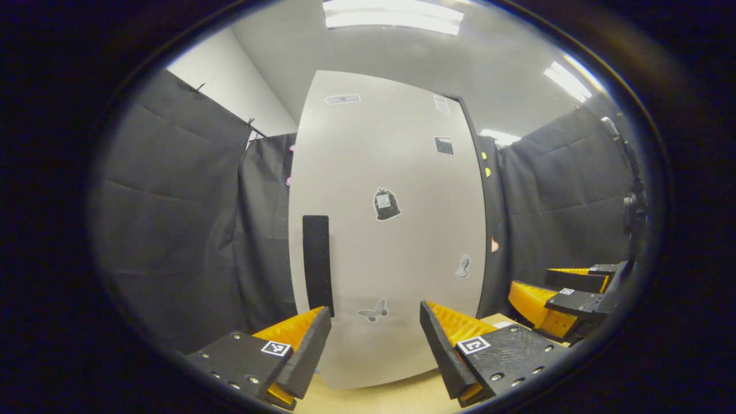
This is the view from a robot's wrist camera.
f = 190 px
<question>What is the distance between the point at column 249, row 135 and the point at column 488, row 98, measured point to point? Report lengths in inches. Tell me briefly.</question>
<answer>roughly 111.2 in</answer>
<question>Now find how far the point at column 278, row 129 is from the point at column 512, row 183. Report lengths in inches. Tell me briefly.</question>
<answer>Around 106.2 in, point to point.</answer>
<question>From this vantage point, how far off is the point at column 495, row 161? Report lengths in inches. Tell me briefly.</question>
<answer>About 44.9 in.</answer>
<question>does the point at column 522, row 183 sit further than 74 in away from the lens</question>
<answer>Nope</answer>
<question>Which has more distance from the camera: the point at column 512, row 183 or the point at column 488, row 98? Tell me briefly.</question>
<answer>I'd go with the point at column 488, row 98.</answer>
